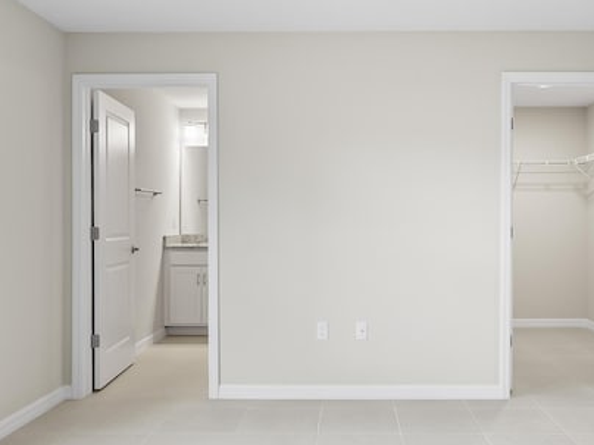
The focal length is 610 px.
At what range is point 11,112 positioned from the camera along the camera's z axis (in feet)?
11.3

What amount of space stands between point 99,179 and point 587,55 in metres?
3.24

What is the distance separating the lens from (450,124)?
12.5 feet

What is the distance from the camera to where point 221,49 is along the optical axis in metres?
3.95

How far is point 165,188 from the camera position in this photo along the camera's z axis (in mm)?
6249

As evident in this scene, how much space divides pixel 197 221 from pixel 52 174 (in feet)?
9.69

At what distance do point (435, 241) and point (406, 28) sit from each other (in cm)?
134

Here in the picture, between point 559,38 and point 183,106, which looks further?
point 183,106

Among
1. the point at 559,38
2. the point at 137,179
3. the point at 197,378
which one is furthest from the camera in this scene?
the point at 137,179

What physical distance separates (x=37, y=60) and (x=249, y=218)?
1.53 meters

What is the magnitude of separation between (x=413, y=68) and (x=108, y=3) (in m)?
1.83

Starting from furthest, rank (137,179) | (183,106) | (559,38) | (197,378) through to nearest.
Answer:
(183,106) > (137,179) > (197,378) > (559,38)

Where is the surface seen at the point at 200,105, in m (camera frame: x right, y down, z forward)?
(-1.00, -1.23, 6.54)

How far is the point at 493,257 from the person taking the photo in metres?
3.80

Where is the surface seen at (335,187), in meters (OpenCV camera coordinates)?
(0.25, -0.22, 3.88)

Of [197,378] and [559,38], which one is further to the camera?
[197,378]

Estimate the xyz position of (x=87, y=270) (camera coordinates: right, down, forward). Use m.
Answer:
(-1.34, 0.31, 4.06)

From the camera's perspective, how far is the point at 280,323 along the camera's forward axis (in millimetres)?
3898

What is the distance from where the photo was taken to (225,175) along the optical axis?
3.92 m

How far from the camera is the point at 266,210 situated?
391 cm

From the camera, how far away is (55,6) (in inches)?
141

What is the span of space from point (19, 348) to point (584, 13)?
3.74 meters

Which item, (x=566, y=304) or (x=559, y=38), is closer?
(x=559, y=38)
